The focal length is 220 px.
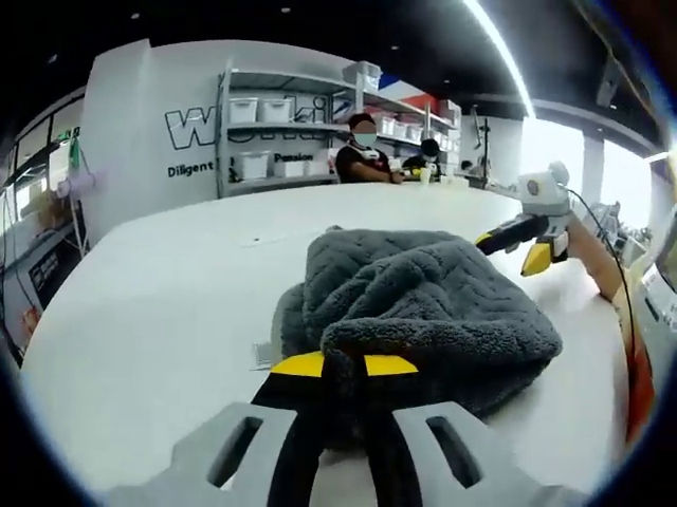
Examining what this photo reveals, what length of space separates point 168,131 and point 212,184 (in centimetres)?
84.5

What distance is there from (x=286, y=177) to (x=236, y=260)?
6.450 ft

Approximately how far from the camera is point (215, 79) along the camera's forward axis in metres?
1.630

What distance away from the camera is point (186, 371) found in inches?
4.94

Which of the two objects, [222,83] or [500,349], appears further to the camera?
[222,83]

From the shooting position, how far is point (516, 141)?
12.231 feet

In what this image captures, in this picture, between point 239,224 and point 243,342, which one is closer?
point 243,342

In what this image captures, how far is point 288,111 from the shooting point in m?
1.789

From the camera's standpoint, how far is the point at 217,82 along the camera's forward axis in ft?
5.469

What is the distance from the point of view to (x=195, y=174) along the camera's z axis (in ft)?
6.399

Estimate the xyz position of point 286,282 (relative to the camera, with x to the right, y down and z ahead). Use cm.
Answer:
(-6.7, 3.5, 25.8)

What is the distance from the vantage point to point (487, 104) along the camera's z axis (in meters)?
3.811

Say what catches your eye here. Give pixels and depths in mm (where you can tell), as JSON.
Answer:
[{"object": "grey quilted towel", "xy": [423, 317]}, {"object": "white table", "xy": [159, 296], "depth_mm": 206}]

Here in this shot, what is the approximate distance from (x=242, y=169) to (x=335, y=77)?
201.9cm

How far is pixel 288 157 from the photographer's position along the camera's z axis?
2.597 m

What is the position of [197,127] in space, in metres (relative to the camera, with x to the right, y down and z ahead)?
(-1.569, -1.359, 1.760)

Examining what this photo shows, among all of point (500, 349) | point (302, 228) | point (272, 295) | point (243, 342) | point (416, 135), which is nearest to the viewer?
point (500, 349)

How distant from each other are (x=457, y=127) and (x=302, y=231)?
5388 mm
